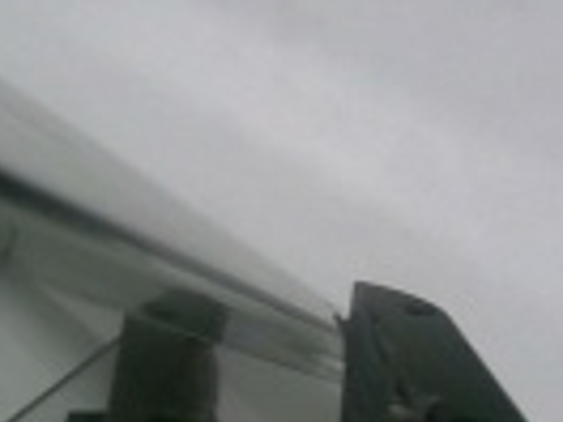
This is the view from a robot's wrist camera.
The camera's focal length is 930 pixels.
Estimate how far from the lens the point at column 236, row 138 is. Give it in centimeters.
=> 26.4 centimeters
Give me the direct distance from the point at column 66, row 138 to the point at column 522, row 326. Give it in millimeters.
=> 136 millimeters
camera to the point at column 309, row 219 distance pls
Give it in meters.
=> 0.240 meters
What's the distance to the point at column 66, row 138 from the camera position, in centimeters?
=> 26.7 centimeters
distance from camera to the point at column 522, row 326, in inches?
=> 8.4 inches
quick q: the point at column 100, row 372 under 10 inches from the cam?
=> yes
